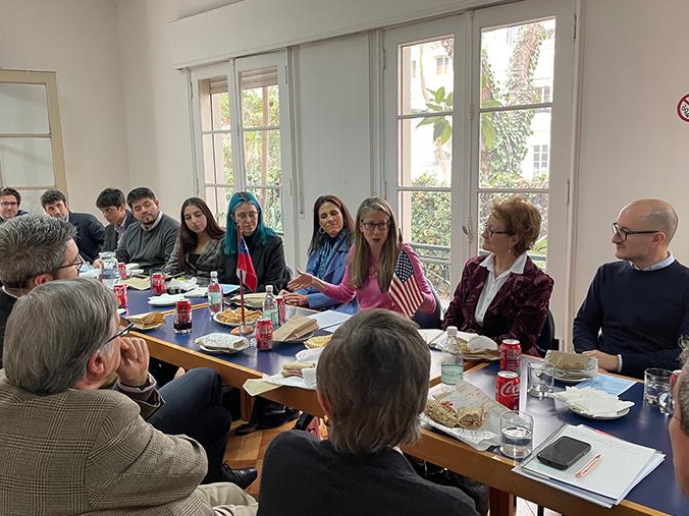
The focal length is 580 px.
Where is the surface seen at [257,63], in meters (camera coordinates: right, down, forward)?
(-0.74, -1.66, 4.99)

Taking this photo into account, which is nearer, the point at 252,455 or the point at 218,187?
the point at 252,455

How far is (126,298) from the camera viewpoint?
314 centimetres

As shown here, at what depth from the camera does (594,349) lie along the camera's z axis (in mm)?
2392

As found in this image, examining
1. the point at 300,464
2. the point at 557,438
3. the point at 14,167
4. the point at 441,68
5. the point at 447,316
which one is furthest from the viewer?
the point at 14,167

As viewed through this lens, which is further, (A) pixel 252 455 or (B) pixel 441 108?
(B) pixel 441 108

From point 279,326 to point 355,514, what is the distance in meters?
1.65

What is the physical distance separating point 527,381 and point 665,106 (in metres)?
1.93

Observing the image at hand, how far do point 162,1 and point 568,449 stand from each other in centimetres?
575

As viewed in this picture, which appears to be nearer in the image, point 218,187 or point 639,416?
point 639,416

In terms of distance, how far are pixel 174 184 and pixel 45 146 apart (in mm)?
1261

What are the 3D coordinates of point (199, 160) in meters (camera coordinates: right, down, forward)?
(-1.42, -0.96, 5.72)

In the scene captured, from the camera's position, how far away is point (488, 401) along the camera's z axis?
5.29 feet

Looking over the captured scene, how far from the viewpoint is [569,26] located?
3214 mm

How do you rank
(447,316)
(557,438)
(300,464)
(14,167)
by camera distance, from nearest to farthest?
(300,464) → (557,438) → (447,316) → (14,167)

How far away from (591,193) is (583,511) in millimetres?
2399

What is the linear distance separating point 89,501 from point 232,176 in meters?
4.60

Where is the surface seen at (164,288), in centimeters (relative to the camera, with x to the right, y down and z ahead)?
(-101, 17, 329)

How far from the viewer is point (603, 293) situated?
240cm

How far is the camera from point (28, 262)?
2.00 meters

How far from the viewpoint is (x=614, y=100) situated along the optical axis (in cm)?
313

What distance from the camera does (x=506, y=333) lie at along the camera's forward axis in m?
2.38

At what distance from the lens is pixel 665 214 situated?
2194 mm
